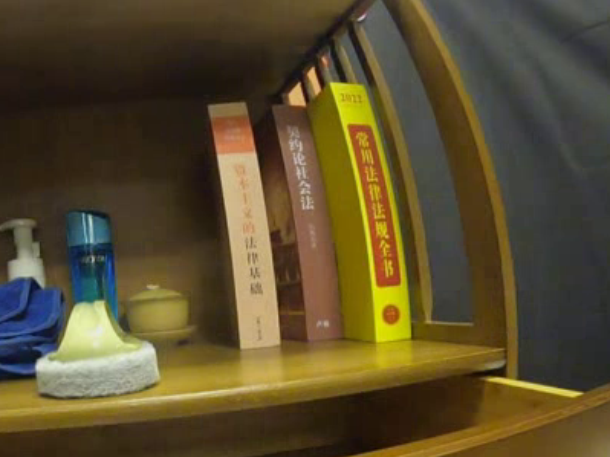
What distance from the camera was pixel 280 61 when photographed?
698mm

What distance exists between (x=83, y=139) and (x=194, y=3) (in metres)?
0.319

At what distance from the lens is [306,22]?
1.925 feet

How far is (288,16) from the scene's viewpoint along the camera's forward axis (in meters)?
0.569

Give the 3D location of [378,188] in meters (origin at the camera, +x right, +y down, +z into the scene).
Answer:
(0.079, -0.049, 0.523)

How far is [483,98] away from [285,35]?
1.204 meters

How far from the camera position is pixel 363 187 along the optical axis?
51.8 centimetres

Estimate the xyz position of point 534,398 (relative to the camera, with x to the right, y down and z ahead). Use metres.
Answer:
(0.175, 0.116, 0.314)

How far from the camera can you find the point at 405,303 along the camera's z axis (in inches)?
19.84

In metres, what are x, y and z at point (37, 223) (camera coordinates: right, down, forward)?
(-0.372, -0.019, 0.639)

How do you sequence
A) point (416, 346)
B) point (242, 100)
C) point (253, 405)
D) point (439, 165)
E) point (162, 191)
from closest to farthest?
point (253, 405) → point (416, 346) → point (162, 191) → point (242, 100) → point (439, 165)

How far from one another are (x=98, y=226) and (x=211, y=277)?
0.191 meters

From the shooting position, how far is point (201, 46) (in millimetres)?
613

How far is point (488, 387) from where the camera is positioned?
0.358 meters

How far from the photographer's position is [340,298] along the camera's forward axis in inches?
21.97

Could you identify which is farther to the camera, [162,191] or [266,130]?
[162,191]

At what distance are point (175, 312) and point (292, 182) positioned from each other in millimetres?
233

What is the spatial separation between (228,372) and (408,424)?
0.199 metres

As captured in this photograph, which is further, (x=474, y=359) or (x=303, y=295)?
(x=303, y=295)

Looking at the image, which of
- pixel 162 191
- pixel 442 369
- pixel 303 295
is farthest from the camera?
pixel 162 191

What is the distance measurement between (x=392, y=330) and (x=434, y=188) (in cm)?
93.1

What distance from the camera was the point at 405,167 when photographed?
51.7 cm

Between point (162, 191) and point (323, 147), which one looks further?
point (162, 191)
